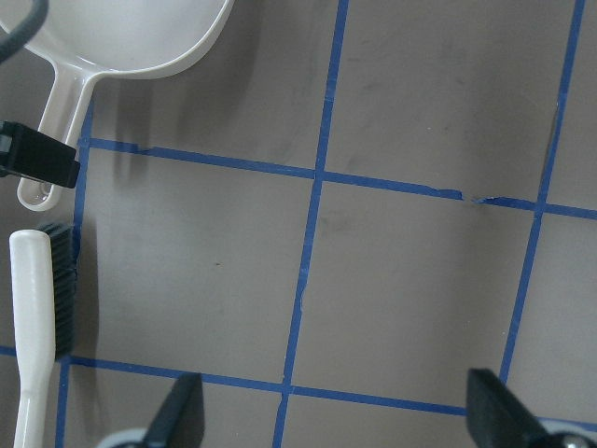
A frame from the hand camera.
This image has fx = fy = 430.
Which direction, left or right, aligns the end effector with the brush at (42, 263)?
left
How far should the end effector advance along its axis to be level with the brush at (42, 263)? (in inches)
9.7
